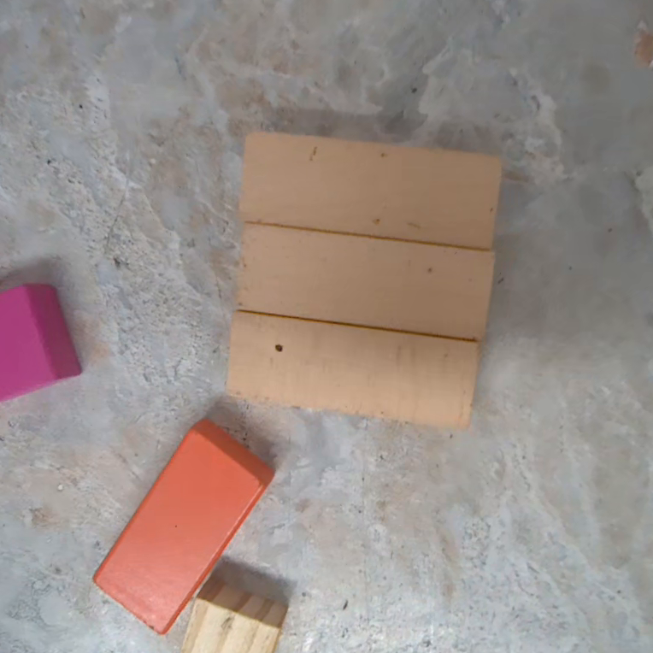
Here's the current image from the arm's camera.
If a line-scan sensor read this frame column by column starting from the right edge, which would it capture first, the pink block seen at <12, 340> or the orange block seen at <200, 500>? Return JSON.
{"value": "the orange block"}
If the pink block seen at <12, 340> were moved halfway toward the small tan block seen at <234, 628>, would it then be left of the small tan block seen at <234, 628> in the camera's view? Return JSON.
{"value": "yes"}
